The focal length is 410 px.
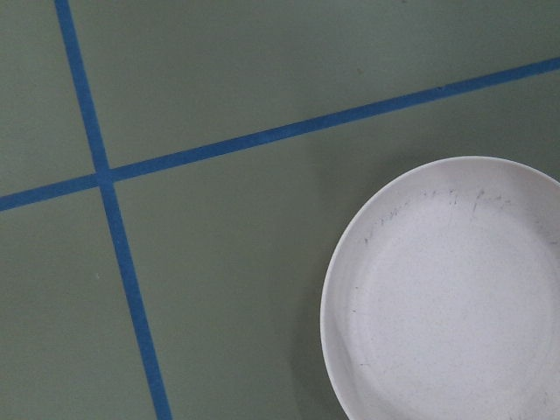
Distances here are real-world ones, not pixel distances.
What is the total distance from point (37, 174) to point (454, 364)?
0.330 m

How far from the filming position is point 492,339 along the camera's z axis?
11.82 inches

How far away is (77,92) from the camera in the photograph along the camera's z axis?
0.972 feet

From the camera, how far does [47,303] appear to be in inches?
11.10

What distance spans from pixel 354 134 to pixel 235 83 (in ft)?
0.323

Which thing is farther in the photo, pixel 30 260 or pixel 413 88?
pixel 413 88

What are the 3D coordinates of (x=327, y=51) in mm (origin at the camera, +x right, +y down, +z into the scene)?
(37, -125, 316)

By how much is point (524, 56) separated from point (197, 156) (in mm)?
276

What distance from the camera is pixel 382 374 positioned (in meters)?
0.290

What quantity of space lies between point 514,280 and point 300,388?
17.9cm

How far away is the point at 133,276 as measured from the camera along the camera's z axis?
28.9cm

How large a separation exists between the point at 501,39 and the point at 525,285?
0.647ft

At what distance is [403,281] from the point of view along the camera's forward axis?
0.985 ft

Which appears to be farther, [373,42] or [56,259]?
[373,42]

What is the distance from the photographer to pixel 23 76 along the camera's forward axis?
0.294 m

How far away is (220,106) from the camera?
305 mm

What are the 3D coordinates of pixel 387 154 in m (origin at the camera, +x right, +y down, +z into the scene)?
(0.082, -0.045, 0.314)

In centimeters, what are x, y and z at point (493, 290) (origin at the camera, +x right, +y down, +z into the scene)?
(16.0, 5.8, 30.6)

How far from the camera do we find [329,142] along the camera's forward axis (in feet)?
1.018

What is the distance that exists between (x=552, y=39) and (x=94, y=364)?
1.427 feet

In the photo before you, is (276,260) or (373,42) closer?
(276,260)
